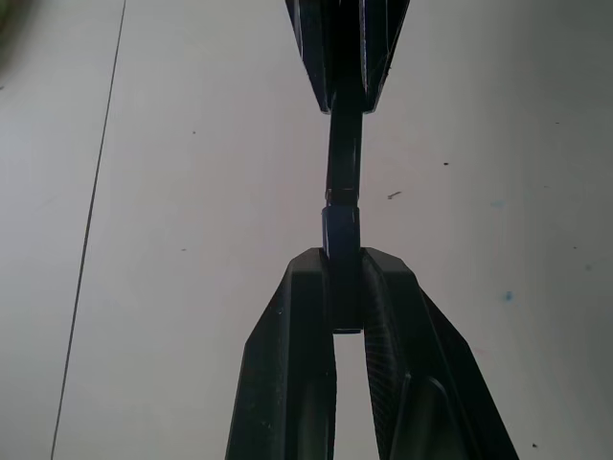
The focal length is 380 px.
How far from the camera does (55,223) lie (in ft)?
0.75

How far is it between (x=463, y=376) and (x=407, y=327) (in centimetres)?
1.2

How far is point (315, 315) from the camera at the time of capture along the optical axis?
2.70 inches

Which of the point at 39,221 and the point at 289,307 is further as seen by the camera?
the point at 39,221

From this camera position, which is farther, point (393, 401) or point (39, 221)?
point (39, 221)

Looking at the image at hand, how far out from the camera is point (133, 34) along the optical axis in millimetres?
285

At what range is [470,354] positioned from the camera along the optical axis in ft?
0.22

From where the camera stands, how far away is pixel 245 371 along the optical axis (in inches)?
2.50

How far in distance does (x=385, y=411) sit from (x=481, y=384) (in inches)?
0.71

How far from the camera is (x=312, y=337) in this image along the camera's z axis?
0.07 meters

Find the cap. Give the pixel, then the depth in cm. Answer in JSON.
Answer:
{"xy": [341, 230], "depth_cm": 9.7}

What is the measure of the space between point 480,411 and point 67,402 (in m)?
0.20

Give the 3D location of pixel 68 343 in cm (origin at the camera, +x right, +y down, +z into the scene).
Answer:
(-12.3, 5.8, 19.3)

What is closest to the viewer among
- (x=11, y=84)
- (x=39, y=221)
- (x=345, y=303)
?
(x=345, y=303)

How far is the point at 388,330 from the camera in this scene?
0.07 m

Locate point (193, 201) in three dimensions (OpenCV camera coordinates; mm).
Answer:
(-61, -16, 204)

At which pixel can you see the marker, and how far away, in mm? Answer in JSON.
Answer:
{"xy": [345, 153], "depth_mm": 100}

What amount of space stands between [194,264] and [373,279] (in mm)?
128

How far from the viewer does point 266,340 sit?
68 mm
